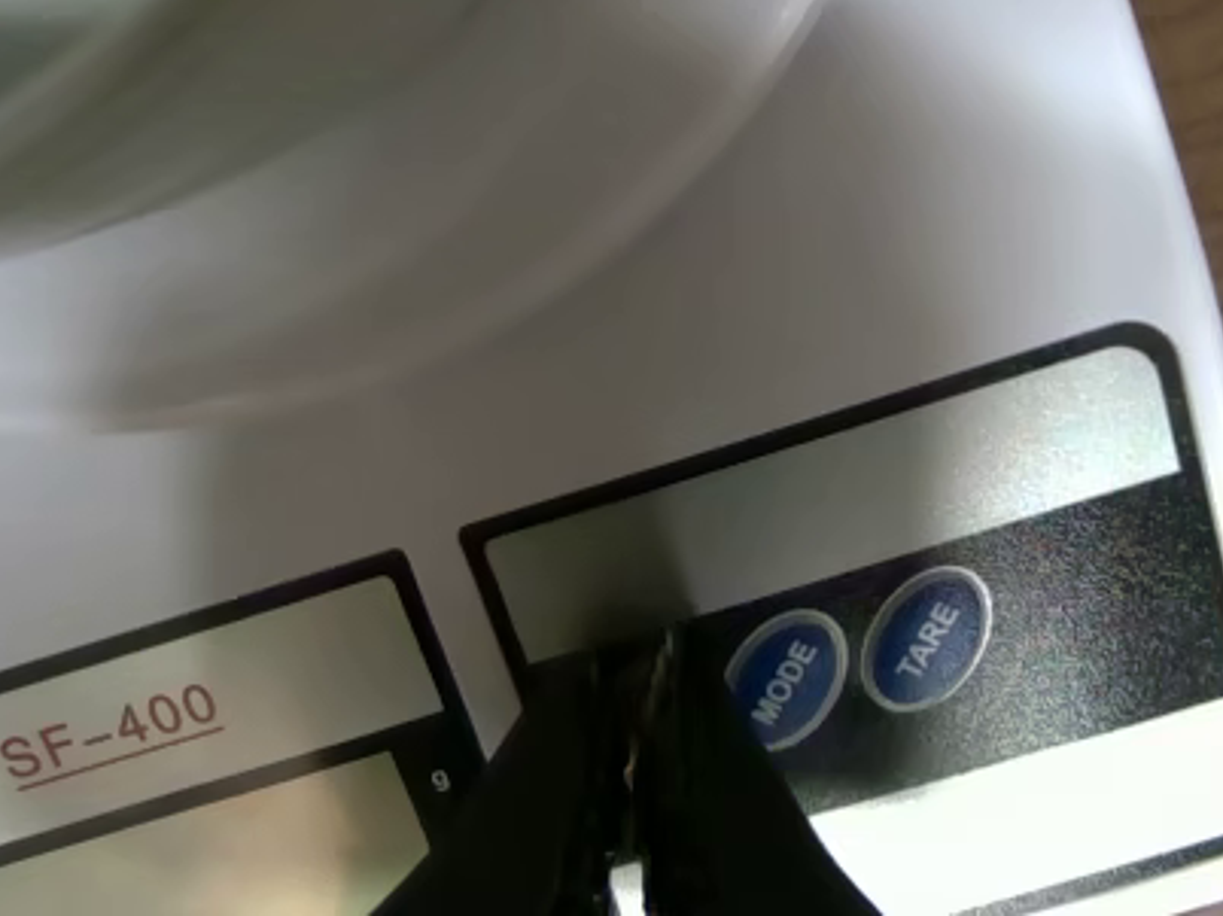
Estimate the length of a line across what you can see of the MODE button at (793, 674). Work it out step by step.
True span ≈ 1.1 cm
Endpoints: (764, 627), (822, 720)
Apparent span = sqrt((822 - 764)^2 + (720 - 627)^2) = 110 px
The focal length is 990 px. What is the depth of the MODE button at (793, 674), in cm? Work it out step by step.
Distance from the camera = focal length * true span / apparent span = 990 * 1.1 / 110 = 9.9 cm
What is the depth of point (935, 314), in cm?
9.0
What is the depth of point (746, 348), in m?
0.09
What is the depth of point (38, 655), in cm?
9.4
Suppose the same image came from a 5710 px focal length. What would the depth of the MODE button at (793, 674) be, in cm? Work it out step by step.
Distance from the camera = focal length * true span / apparent span = 5710 * 1.1 / 110 = 57.1 cm
